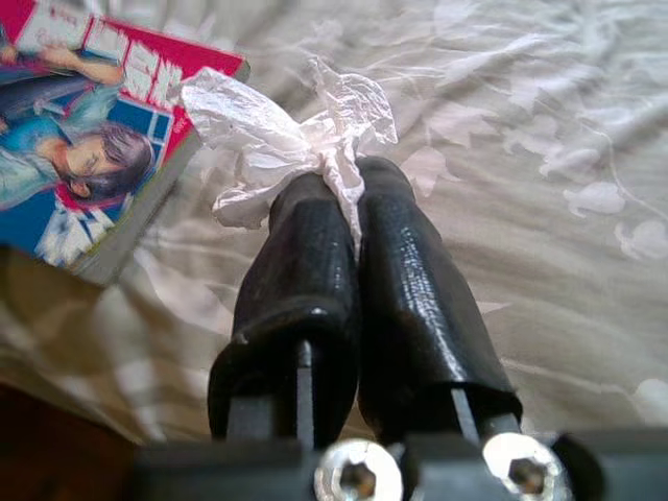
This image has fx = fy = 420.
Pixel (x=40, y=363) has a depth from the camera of 20.9cm.
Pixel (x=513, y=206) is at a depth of 20.8cm.
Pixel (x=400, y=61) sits 26.0cm from the camera.
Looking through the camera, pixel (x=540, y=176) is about 21.5cm away.
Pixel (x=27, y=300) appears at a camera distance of 20.6cm.
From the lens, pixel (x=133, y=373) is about 19.9cm away.
